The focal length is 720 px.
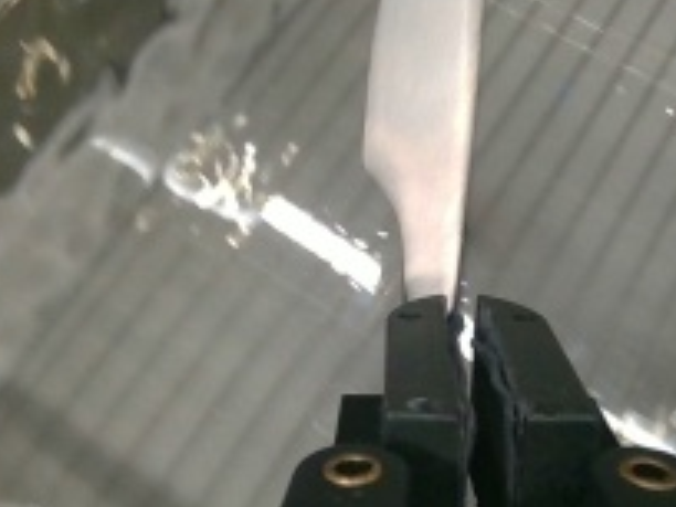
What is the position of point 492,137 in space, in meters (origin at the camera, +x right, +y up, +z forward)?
(0.042, 0.031, 0.197)

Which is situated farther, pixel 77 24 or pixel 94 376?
pixel 94 376

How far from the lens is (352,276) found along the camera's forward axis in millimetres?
184

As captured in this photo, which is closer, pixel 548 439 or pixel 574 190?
pixel 548 439

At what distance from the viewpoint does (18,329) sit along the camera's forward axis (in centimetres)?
18.4

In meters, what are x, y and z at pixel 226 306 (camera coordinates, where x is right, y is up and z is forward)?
(-0.028, -0.014, 0.183)

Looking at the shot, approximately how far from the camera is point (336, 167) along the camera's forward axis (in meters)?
0.195

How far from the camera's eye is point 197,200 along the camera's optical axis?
19.4 cm

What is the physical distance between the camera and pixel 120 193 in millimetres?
189

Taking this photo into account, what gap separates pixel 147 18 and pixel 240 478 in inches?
4.16

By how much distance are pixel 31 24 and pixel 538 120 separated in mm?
127

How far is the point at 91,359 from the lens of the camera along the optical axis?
18.0 cm

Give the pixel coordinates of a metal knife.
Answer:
(425, 104)

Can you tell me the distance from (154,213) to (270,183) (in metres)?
0.031

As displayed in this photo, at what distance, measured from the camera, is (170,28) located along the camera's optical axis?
0.563 feet

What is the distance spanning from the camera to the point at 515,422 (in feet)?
0.252

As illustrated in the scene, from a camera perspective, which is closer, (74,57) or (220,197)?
(74,57)

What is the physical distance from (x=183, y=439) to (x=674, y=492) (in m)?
0.129
